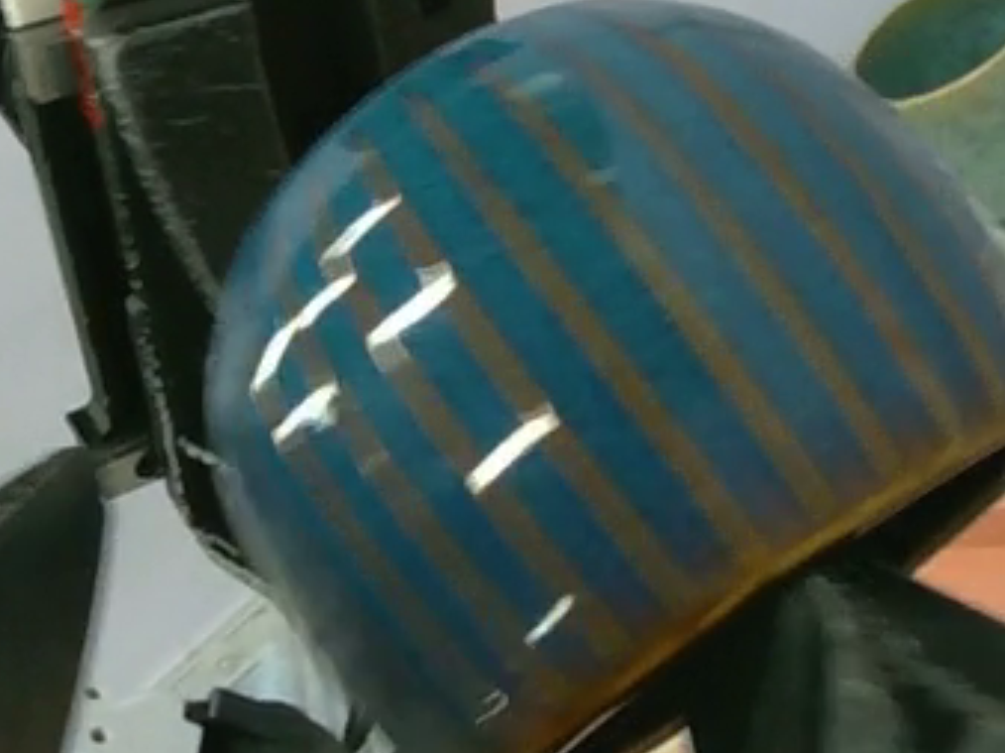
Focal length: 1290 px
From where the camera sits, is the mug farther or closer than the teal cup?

closer

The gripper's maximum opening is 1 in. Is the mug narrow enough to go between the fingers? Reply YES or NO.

NO.

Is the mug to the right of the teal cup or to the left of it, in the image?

left

